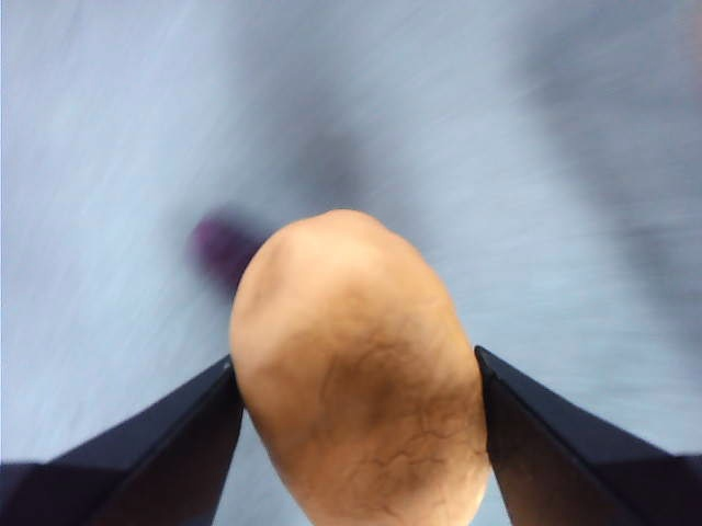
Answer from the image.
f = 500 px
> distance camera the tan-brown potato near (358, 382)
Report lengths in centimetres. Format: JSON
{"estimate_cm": 9.6}
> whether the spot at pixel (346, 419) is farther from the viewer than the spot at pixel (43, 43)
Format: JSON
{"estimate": false}
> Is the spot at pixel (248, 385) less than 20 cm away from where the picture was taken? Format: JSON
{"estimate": true}
